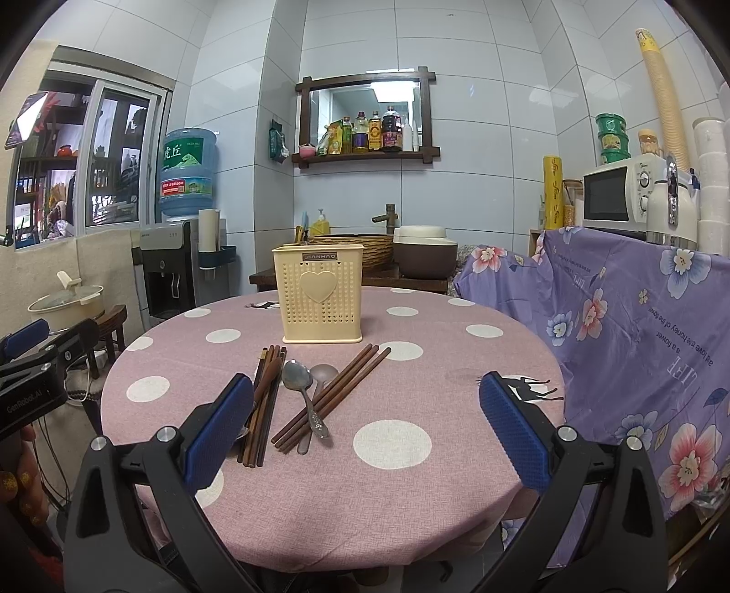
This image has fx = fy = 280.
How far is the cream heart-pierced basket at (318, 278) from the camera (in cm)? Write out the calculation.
Physical size ≈ 13.1 cm
Opposite edges: (278, 293), (361, 293)
Apparent size = 361 − 278 = 83 px
Depth = focal length × physical size ÷ apparent size = 280 × 13.1 ÷ 83 = 44.2 cm
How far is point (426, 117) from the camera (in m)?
1.20
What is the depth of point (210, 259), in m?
0.96
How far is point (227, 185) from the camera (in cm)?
109.6
